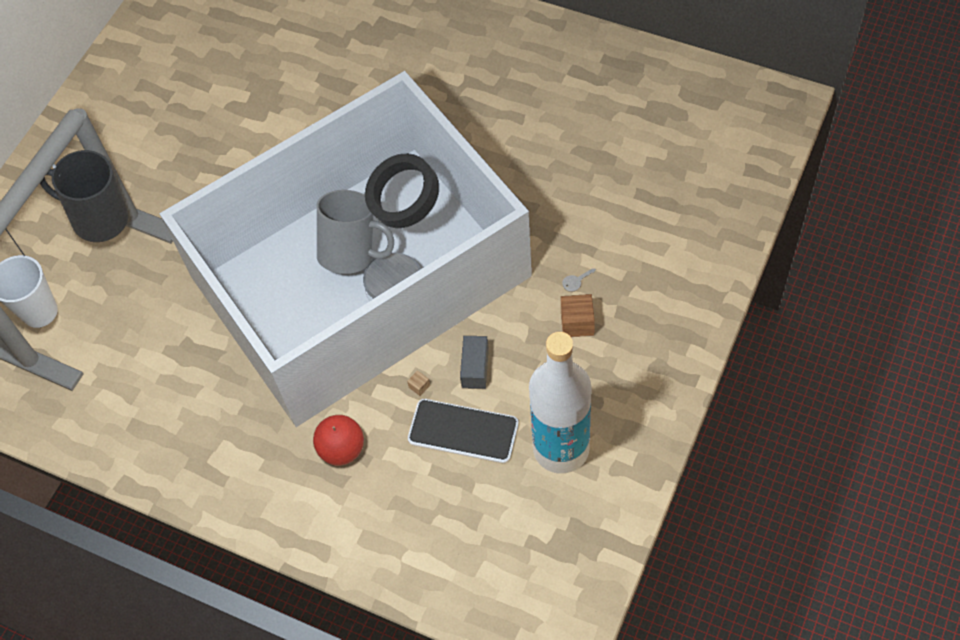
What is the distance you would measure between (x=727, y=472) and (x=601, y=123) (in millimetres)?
797

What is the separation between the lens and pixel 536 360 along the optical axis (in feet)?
6.010

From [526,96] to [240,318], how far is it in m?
0.628

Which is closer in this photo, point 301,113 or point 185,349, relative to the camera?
point 185,349

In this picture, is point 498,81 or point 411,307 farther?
point 498,81

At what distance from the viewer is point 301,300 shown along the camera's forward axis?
189.8cm

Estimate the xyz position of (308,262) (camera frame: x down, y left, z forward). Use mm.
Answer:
(-84, 251, 1928)

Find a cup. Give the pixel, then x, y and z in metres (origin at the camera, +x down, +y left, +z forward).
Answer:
(22, 284), at (-0.049, 0.630, 1.810)

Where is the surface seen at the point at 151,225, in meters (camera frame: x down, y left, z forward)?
(-0.141, 0.491, 1.965)

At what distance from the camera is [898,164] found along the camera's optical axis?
2.787m

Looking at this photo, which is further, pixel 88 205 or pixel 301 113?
pixel 301 113

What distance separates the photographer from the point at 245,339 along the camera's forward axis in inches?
67.53

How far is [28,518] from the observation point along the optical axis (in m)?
1.304

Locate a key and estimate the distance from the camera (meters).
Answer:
(575, 281), 1.885 meters

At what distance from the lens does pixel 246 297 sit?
6.252 feet

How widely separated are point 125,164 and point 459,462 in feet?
2.395

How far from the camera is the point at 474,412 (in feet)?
5.873

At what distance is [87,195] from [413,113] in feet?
1.567

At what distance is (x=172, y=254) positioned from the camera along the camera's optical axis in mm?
1952
